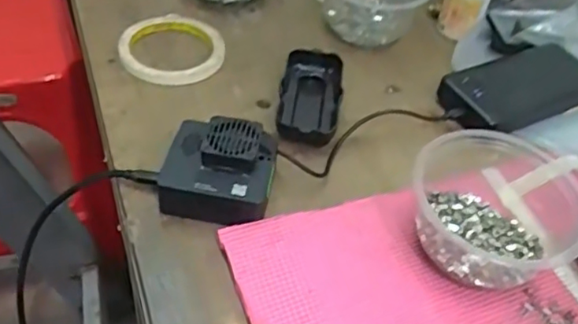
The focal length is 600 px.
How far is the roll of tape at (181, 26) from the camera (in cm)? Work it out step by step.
Opposite edges: (117, 49), (225, 49)
Actual span ≈ 10.2 cm
Span in the image = 225 − 117 = 108 px
Depth = focal length × actual span / span in the image = 600 × 10.2 / 108 = 56.7 cm
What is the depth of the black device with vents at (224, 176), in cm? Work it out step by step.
Opposite edges: (160, 170), (274, 170)
Actual span ≈ 8.5 cm
Span in the image = 274 − 160 = 114 px
Depth = focal length × actual span / span in the image = 600 × 8.5 / 114 = 44.7 cm
